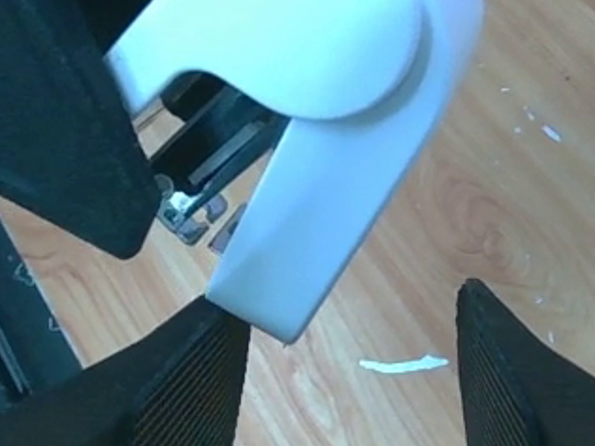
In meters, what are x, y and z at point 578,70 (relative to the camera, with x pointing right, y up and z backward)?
(0.113, 0.061, -0.311)

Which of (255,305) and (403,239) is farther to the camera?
(403,239)

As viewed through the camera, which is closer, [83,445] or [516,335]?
[83,445]

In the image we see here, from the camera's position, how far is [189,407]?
0.107 m

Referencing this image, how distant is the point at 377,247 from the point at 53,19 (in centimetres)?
23.9

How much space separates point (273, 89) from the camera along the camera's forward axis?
91mm

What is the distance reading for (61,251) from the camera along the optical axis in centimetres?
37.0

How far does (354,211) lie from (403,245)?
0.225 meters

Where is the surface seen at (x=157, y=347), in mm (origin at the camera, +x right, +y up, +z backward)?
(-18, -16, -111)

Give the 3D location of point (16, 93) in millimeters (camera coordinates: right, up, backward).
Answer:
(-33, 16, -101)

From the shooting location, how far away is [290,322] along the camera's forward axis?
10.5cm

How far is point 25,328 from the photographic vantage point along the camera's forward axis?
0.370 m

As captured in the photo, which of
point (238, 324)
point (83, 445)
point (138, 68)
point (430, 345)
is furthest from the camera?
point (430, 345)

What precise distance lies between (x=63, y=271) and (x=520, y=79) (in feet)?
0.698

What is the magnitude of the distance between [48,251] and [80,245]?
0.016 m

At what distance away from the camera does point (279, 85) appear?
0.091m

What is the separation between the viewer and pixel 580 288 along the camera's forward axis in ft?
0.963

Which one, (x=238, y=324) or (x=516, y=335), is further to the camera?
(x=238, y=324)

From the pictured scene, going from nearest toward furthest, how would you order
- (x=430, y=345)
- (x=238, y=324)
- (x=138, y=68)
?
(x=138, y=68)
(x=238, y=324)
(x=430, y=345)

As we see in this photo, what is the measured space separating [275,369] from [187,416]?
0.221 m

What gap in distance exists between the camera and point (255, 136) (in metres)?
0.106

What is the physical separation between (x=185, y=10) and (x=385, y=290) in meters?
0.236

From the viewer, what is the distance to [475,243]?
31.0 cm
